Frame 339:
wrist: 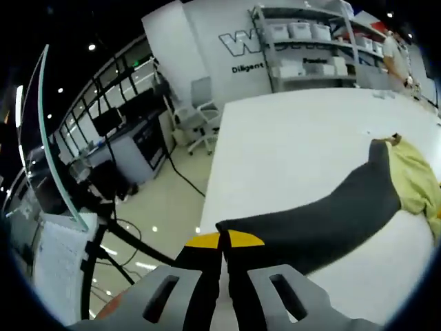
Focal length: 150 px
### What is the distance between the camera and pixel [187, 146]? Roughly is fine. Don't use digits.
Two hundred forty centimetres.

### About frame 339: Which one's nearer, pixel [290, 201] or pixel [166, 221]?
Pixel [290, 201].

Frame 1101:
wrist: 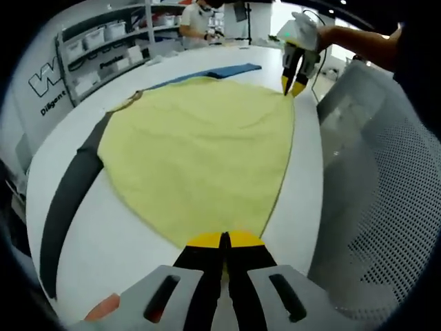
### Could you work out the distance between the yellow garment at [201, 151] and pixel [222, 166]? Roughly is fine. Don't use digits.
Four centimetres.

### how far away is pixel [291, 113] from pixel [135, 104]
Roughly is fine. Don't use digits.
Thirty-six centimetres.

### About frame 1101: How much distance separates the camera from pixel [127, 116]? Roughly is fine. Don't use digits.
Twenty-six centimetres.

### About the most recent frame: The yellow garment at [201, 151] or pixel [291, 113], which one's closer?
The yellow garment at [201, 151].

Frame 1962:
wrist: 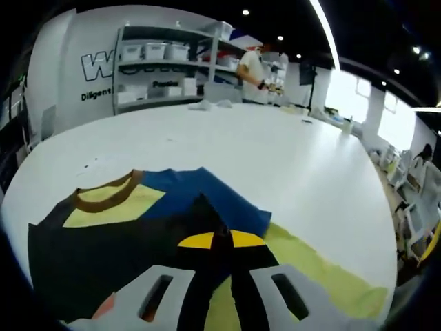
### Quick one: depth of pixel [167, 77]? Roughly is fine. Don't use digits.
Two hundred fifteen centimetres.

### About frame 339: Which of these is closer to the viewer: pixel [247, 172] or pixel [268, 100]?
Pixel [247, 172].

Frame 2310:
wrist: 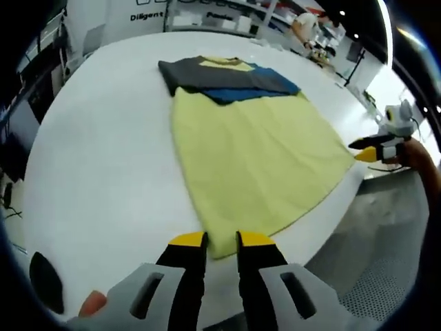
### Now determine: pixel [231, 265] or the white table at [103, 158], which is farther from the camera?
The white table at [103, 158].

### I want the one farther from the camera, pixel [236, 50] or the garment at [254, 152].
Pixel [236, 50].

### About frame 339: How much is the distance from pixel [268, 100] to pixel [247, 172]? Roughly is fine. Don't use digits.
Fifty-five centimetres.

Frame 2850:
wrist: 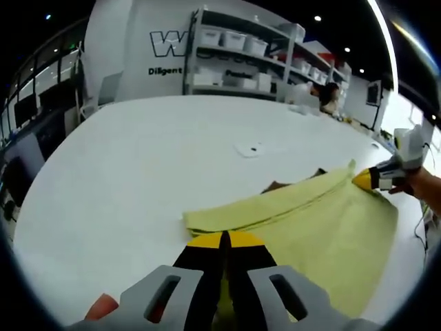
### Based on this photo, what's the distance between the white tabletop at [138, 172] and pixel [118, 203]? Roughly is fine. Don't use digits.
Six centimetres.

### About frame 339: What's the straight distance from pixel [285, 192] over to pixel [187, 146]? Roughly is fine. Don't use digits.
Two hundred thirty centimetres.

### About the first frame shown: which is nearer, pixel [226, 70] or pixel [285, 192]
Pixel [285, 192].

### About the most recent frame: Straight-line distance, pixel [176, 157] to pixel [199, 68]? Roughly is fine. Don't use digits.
One hundred ninety-eight centimetres.

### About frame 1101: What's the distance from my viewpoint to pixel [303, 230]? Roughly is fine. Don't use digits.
Twelve centimetres.

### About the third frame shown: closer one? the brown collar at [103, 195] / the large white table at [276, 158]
The brown collar.

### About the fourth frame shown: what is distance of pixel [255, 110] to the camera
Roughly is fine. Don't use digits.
Twenty-three centimetres.

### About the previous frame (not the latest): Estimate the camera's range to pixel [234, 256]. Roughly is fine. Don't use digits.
Twelve centimetres.

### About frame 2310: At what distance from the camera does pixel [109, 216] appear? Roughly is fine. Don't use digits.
Ten centimetres.

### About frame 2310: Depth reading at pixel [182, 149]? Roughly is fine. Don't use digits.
Sixteen centimetres.

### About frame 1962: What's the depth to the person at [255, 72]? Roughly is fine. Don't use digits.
One hundred twenty-nine centimetres.

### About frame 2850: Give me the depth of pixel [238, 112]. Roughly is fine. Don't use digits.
Fifty centimetres.

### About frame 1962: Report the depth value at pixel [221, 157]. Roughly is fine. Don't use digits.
Thirty-one centimetres.

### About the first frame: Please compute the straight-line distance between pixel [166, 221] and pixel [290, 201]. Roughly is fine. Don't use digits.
One hundred thirty-four centimetres.

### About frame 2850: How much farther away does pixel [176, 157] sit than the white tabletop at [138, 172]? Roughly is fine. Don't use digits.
Four centimetres.

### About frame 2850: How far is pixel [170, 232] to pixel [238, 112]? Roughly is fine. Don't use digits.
Forty-six centimetres.

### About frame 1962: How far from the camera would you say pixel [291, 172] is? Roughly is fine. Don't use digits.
Twenty-eight centimetres.

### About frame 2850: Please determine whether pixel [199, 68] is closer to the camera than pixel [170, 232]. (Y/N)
N.

